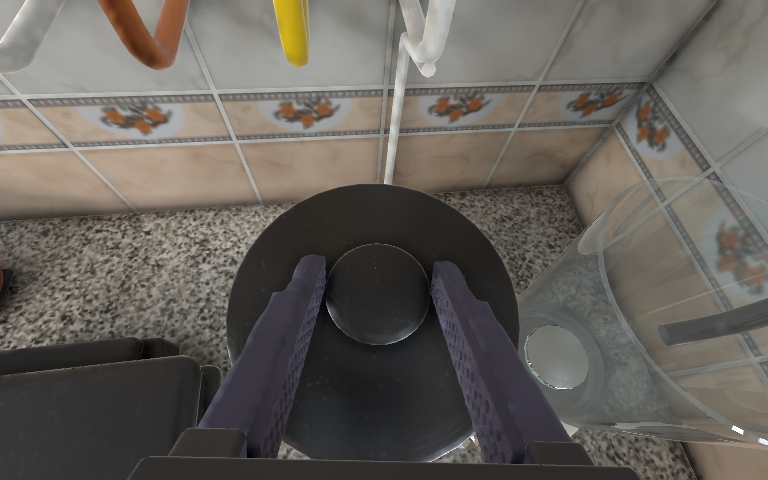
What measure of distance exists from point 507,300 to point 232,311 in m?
0.137

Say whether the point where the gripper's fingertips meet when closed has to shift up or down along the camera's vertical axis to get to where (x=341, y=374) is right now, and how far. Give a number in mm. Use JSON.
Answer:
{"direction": "down", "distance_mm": 44}

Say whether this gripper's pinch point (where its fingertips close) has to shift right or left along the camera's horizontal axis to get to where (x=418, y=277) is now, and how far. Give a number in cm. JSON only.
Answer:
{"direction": "right", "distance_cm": 1.9}

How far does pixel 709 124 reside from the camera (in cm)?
40.0

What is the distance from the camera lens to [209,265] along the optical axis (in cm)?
53.3

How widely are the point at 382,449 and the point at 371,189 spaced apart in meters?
0.133

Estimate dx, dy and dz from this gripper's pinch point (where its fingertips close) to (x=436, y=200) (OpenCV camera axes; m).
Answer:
(0.033, -0.040, 0.039)

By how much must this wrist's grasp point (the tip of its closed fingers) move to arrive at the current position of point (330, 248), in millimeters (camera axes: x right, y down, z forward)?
(-26, -12, 17)

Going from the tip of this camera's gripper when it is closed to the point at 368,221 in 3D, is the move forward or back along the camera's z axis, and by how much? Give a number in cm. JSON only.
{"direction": "forward", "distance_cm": 2.7}

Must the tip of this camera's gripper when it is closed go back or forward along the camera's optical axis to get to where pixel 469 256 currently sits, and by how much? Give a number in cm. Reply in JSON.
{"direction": "forward", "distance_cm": 2.2}

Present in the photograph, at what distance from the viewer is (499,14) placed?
1.194ft

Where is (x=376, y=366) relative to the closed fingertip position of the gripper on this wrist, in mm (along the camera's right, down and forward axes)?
(-1, 41, -9)

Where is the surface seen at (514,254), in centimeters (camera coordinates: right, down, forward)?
(21.7, 2.4, 57.9)

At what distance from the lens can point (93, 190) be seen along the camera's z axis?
1.698ft

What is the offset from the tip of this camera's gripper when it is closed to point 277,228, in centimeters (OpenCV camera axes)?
(-5.6, -2.3, 2.3)

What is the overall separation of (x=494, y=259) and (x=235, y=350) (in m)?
0.138

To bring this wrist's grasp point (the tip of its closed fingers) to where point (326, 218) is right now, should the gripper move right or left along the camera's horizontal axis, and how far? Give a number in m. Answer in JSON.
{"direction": "left", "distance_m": 0.030}

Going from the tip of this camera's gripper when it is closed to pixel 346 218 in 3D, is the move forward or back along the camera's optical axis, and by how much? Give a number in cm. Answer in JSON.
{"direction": "forward", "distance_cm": 2.8}

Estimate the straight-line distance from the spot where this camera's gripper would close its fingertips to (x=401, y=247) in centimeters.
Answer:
2.7

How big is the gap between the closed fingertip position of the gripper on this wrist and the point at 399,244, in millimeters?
28
